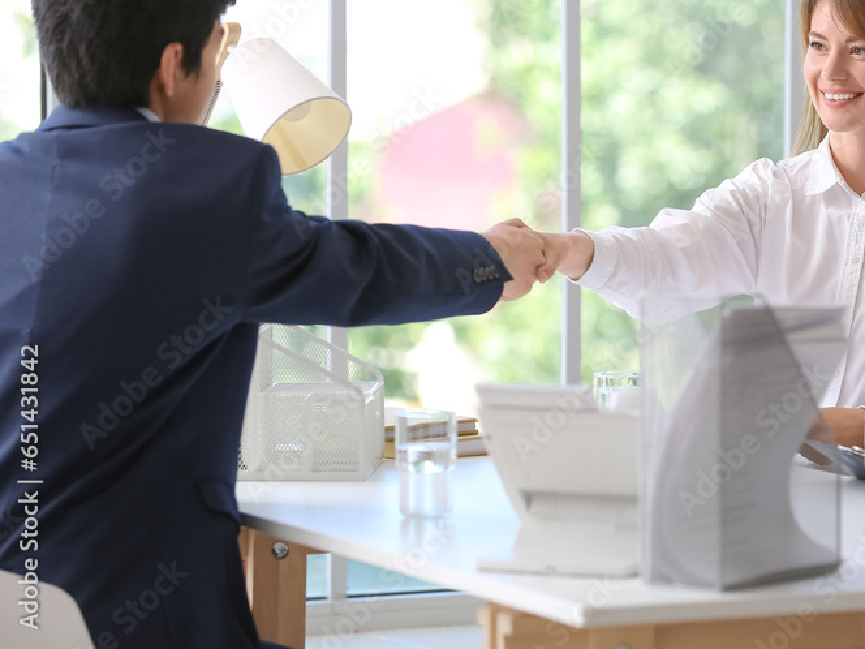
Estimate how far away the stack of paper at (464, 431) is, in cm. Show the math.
Endpoints: (384, 433), (481, 436)
Actual size ≈ 12.7 cm
Apparent size = √((481 − 384)² + (436 − 433)²) = 97 px
Focal length ≈ 3680 px
Distance from the camera = focal length × actual size ÷ apparent size = 3680 × 12.7 ÷ 97 = 481.8 cm
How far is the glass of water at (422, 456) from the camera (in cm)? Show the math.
Endpoints: (426, 409), (426, 516)
Actual size ≈ 12.8 cm
Apparent size = 516 − 409 = 107 px
Distance from the camera = focal length × actual size ÷ apparent size = 3680 × 12.8 ÷ 107 = 440.2 cm
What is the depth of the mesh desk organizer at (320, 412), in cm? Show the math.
Endpoints: (309, 327), (309, 481)
Actual size ≈ 19.1 cm
Apparent size = 481 − 327 = 154 px
Distance from the camera = focal length × actual size ÷ apparent size = 3680 × 19.1 ÷ 154 = 456.4 cm
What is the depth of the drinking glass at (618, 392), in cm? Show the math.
Endpoints: (593, 390), (638, 390)
Actual size ≈ 5.7 cm
Apparent size = 638 − 593 = 45 px
Distance from the camera = focal length × actual size ÷ apparent size = 3680 × 5.7 ÷ 45 = 466.1 cm
